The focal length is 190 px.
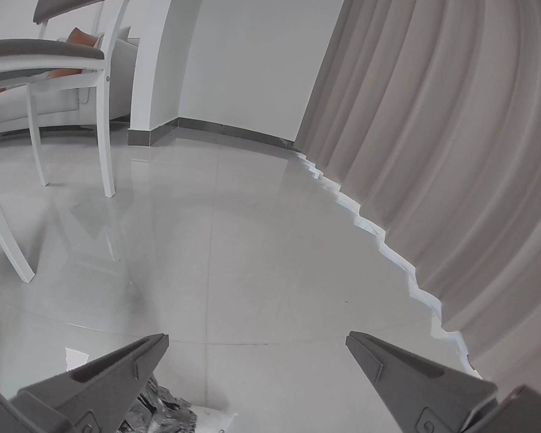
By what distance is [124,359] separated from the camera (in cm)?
4.5

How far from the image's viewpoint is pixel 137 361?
0.051 m

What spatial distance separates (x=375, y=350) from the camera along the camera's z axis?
0.063m

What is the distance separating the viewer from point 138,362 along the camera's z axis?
0.051 meters

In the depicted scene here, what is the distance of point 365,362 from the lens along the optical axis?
0.066 metres

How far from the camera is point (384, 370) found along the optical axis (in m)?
0.055
